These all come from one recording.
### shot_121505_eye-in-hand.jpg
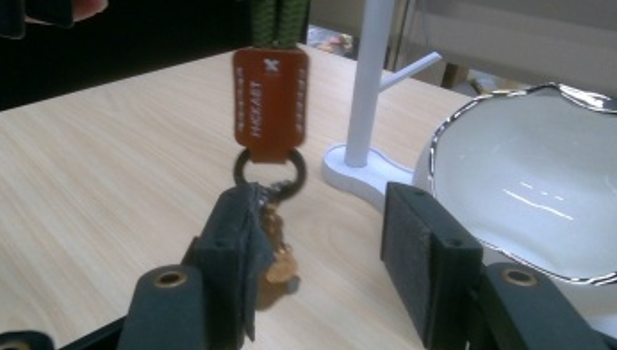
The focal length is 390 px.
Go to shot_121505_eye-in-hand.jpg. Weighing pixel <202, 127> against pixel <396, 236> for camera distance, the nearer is pixel <396, 236>.
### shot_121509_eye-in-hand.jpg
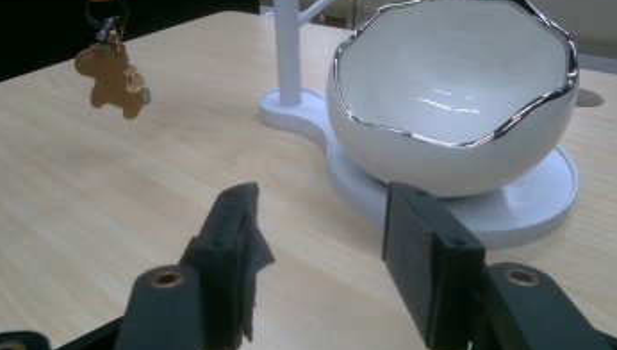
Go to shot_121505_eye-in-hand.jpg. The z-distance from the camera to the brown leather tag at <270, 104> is 0.127 m.
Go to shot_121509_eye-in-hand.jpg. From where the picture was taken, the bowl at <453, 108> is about 0.274 m away.
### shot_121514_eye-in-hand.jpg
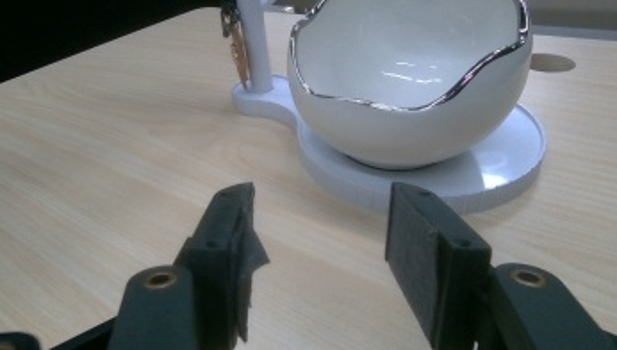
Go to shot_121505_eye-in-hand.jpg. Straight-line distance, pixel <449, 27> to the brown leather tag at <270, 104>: 1.677 m.
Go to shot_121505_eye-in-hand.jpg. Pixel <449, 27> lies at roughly 1.598 m from the camera.
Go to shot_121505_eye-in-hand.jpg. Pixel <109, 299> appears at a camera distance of 0.225 m.
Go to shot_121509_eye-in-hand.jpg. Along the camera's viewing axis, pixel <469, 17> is 0.246 m out.
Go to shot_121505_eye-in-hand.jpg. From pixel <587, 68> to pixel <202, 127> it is 1.487 m.
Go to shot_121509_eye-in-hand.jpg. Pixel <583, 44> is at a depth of 1.399 m.
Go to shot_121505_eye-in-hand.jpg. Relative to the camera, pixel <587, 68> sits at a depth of 1.392 m.
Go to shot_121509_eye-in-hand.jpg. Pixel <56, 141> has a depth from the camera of 0.329 m.
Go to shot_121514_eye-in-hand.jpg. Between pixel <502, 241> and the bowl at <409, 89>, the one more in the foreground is pixel <502, 241>.
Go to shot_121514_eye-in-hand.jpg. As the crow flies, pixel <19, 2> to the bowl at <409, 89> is 0.674 m.
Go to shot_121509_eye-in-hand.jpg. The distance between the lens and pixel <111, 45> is 0.254 m.
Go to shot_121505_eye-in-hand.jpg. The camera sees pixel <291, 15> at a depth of 0.121 m.
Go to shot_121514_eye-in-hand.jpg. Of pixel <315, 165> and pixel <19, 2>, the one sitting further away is pixel <19, 2>.
